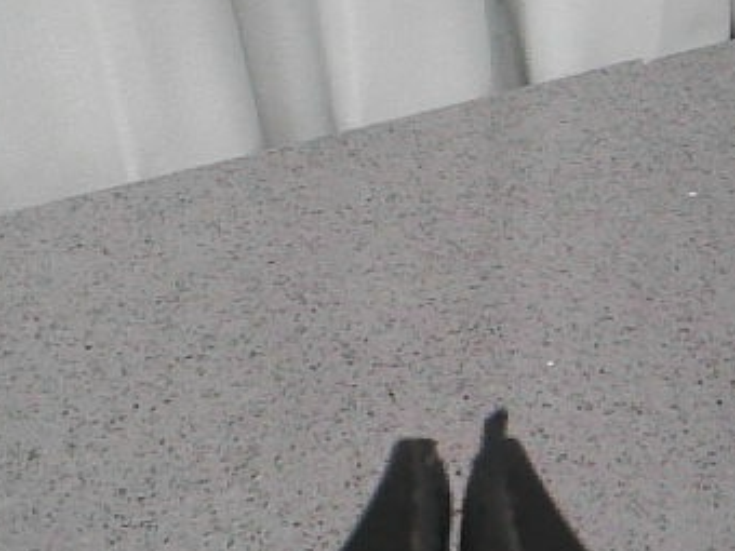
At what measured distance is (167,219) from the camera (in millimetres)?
512

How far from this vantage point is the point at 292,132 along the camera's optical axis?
0.577 m

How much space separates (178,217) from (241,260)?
0.047m

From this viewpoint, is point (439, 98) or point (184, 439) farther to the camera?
point (439, 98)

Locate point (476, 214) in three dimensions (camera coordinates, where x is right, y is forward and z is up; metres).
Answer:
(0.051, 0.498, 0.028)

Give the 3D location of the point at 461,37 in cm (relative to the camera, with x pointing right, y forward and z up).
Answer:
(5.0, 56.4, 12.8)

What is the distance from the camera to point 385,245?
487 mm

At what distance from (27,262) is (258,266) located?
10.5 cm

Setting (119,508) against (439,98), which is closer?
(119,508)

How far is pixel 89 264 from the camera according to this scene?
49.2 cm

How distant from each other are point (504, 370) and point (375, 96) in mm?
199

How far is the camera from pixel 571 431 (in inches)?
15.56

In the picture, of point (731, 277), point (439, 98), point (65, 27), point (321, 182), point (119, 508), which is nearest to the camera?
point (119, 508)

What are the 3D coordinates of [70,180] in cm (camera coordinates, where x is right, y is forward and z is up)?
(-14.8, 54.8, 4.8)

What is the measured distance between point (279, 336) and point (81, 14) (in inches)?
6.77

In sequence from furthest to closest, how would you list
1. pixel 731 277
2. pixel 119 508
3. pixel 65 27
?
pixel 65 27
pixel 731 277
pixel 119 508

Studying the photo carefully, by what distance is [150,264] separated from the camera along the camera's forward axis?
1.603 ft

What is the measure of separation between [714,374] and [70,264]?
283 millimetres

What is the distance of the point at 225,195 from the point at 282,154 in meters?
0.042

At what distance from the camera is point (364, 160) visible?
539 millimetres

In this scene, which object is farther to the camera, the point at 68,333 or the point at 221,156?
the point at 221,156

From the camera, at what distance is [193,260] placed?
48.9cm

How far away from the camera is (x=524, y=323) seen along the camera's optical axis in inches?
17.35
